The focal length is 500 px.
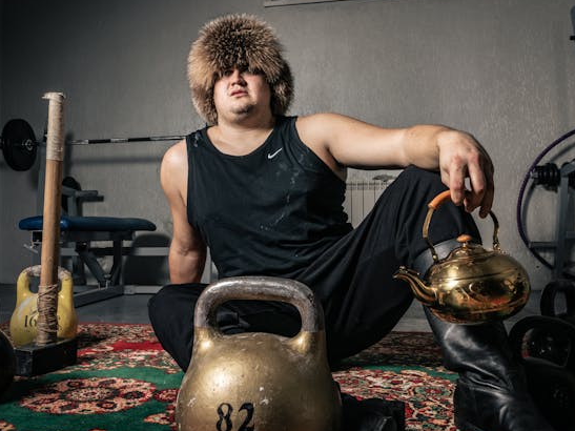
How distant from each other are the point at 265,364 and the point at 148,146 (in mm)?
4390

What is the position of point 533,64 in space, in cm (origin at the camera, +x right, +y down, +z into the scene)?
(207, -127, 434)

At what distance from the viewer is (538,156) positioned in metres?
4.23

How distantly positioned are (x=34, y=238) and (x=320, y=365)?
3.24 meters

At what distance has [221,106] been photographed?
1.55 meters

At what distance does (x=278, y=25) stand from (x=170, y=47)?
1.06 metres

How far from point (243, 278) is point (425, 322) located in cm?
220

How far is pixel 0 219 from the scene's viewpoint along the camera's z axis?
4966mm

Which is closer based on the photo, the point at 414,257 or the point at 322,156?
the point at 414,257

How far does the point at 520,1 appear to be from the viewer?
4388 mm

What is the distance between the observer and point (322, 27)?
4654 mm

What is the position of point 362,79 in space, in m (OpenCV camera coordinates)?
(0.66, -1.21, 4.56)

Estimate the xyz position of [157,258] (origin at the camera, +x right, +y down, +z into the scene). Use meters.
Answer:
(-1.24, 0.40, 4.71)

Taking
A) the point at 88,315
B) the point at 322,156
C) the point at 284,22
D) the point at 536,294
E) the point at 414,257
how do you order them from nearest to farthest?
the point at 414,257 → the point at 322,156 → the point at 88,315 → the point at 536,294 → the point at 284,22

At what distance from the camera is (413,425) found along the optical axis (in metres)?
1.14

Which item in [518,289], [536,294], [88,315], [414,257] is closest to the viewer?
[518,289]

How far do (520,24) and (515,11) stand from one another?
0.41 feet

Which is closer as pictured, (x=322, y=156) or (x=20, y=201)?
(x=322, y=156)

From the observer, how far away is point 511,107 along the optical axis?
4334 millimetres

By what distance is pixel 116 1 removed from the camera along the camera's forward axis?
197 inches

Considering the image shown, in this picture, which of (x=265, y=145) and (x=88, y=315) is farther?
(x=88, y=315)

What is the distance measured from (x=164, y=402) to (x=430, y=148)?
933mm

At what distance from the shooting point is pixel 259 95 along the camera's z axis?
1542mm
